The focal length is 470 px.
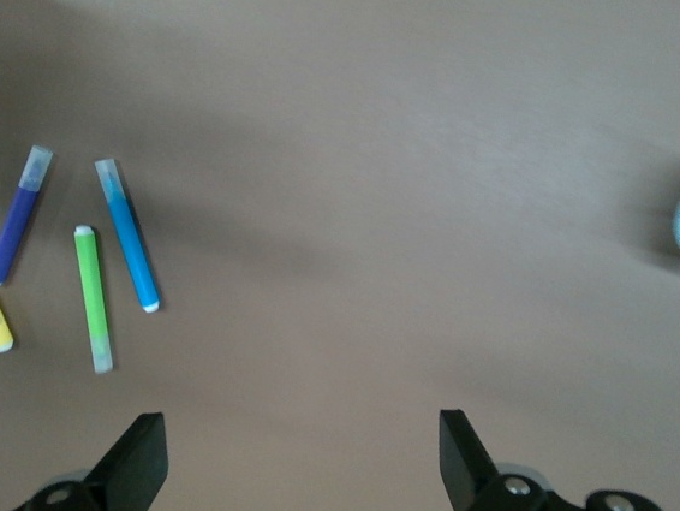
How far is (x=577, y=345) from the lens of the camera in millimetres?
417

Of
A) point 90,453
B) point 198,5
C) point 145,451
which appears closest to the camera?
point 145,451

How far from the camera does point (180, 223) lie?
391 millimetres

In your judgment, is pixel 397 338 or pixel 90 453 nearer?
pixel 397 338

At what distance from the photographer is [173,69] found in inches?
14.20

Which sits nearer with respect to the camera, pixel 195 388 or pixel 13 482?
pixel 195 388

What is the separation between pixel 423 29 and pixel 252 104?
144mm

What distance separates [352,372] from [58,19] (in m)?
0.38

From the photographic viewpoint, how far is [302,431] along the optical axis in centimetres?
44.1

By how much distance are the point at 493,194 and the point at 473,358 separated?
148mm

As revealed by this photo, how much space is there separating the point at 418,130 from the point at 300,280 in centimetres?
15.9

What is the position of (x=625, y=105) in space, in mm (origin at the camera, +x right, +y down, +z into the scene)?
(225, -119, 366)

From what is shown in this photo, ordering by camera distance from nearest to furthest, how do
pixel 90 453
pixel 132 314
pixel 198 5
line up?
pixel 198 5 → pixel 132 314 → pixel 90 453

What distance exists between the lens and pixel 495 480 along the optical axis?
0.11m

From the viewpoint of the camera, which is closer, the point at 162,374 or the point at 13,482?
the point at 162,374

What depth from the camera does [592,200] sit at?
15.13 inches

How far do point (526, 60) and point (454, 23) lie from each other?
63 millimetres

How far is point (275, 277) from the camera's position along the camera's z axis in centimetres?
40.3

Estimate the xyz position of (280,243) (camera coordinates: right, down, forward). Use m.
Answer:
(-0.051, -0.010, 0.395)

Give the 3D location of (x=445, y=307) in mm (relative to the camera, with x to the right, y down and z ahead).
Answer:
(92, 45, 408)

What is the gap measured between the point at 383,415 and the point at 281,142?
0.864 ft

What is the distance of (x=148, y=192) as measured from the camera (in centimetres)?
38.5

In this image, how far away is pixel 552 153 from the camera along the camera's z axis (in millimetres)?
375
